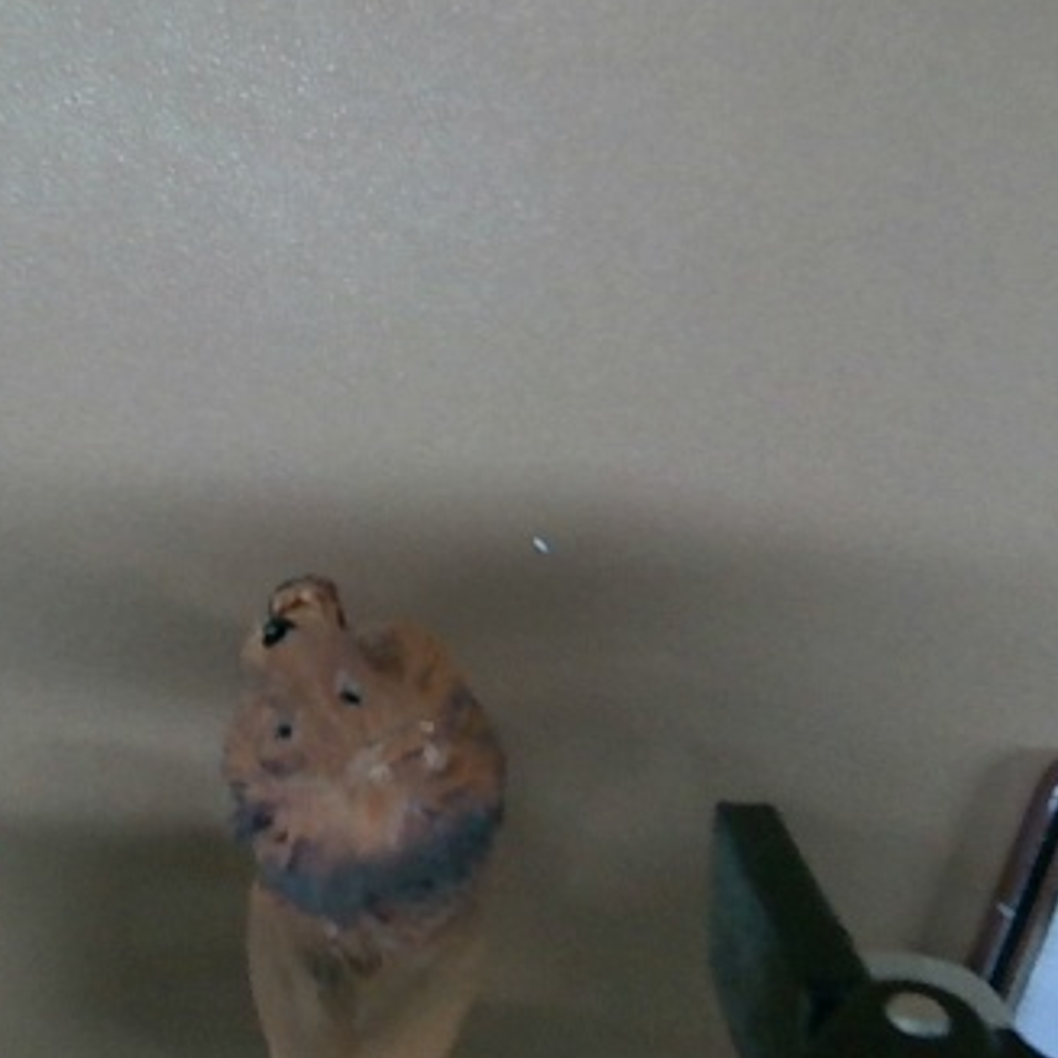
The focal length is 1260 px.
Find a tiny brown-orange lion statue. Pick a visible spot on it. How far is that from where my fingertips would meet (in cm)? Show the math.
Where the fingertips would meet: pixel (352, 834), depth: about 16.4 cm
Tiny brown-orange lion statue: pixel (367, 768), depth: about 14.4 cm
Forward = object depth - fingertip depth = 14.4 - 16.4 = -2.0 cm
Right of the fingertips: about 0.3 cm
Down from the fingertips: about -1.5 cm
Distance = sqrt(forward^2 + right^2 + down^2) = sqrt((-2.0)^2 + 0.3^2 + (-1.5)^2) = 2.5 cm
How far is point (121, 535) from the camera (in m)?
0.20
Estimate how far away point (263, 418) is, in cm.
20.5
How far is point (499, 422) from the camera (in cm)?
20.6
